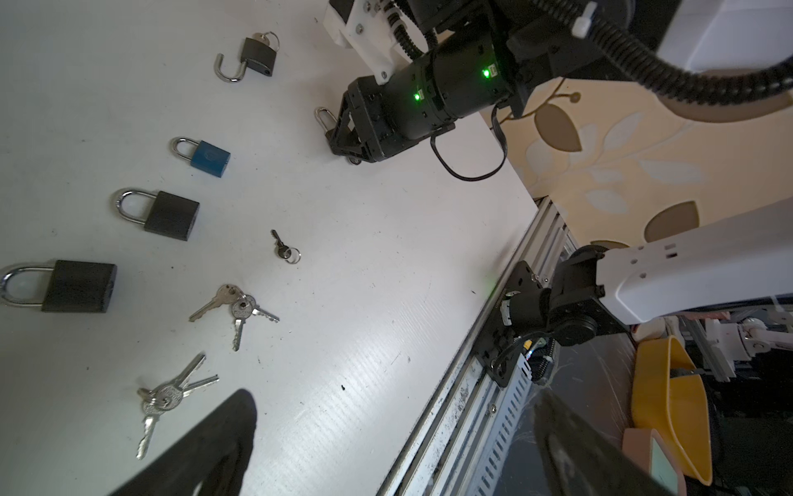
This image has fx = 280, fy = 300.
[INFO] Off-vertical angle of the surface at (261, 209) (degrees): 90°
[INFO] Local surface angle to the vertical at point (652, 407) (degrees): 14°
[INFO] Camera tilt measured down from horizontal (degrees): 53°
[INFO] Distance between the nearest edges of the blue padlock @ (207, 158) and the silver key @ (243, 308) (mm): 105 mm
